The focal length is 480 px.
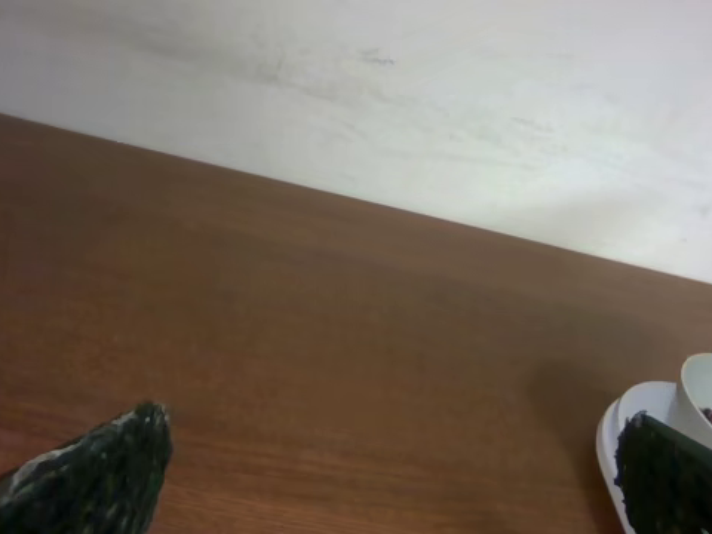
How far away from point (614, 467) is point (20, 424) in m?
0.349

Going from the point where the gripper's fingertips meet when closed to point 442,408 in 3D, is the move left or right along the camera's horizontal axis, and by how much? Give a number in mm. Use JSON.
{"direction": "right", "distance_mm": 53}

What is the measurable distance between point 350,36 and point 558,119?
0.856 feet

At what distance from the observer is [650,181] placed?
575 mm

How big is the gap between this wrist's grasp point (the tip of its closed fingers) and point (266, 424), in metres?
0.224

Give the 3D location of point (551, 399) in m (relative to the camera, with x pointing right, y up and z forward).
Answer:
(0.153, -0.104, 0.364)

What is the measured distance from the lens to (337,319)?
0.401 metres

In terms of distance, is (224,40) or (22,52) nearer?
(224,40)

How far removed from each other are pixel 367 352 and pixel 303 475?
11.9cm

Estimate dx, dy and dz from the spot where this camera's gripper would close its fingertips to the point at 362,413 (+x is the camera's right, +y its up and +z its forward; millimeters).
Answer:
(-3, -63, 226)

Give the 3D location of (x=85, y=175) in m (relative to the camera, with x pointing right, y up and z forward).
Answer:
(-0.285, 0.097, 0.538)

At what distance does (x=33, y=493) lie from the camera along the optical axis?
6.6cm

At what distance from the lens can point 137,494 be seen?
0.289 feet

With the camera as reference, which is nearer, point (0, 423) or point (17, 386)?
point (0, 423)

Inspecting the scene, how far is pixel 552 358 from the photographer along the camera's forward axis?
0.409m

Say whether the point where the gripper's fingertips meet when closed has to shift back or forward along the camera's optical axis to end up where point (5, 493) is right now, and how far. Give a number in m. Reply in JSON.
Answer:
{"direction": "back", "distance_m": 0.029}

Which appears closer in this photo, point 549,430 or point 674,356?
point 549,430

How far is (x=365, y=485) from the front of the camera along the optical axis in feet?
0.902

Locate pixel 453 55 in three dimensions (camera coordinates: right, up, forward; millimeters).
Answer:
(111, 240, 538)

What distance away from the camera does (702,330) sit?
50.6 cm

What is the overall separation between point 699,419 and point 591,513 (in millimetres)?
88

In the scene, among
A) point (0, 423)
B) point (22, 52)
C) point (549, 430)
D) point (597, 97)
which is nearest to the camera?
point (0, 423)

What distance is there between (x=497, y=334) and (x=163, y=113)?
1.566 ft

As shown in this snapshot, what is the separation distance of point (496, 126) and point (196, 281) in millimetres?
384

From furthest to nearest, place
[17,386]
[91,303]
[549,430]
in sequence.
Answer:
[91,303], [549,430], [17,386]

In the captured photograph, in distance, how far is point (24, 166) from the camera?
0.527 m

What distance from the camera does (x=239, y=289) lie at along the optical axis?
413 mm
